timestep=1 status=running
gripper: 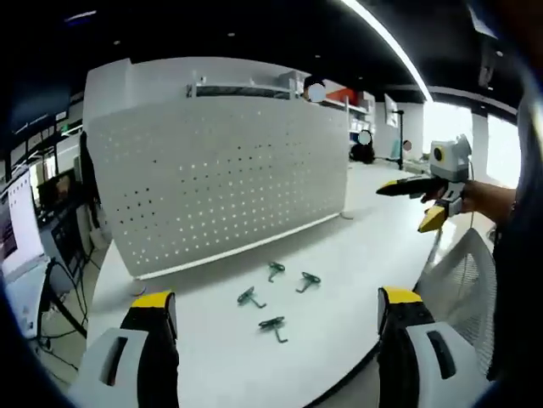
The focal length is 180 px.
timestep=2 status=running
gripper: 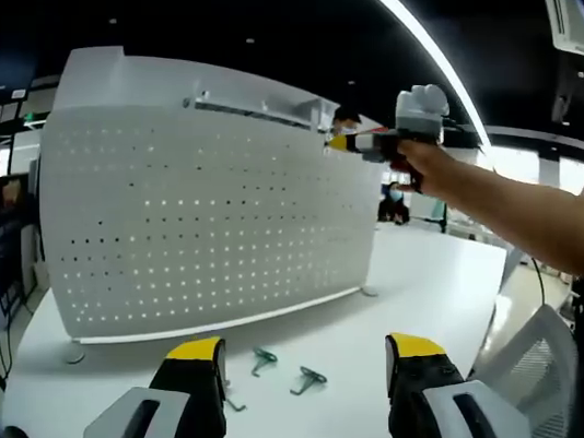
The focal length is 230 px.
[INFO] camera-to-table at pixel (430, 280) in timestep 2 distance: 27 inches
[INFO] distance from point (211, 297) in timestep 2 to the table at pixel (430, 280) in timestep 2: 27 inches
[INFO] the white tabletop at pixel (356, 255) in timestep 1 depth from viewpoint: 16 inches
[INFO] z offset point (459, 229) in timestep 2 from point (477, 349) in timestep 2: 97 inches
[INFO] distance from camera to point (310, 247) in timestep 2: 19 inches
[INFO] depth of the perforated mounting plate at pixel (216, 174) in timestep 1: 14 inches
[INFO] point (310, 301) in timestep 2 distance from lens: 20 inches
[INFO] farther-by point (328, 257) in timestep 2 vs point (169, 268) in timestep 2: 7 inches
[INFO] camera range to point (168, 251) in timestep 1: 14 inches
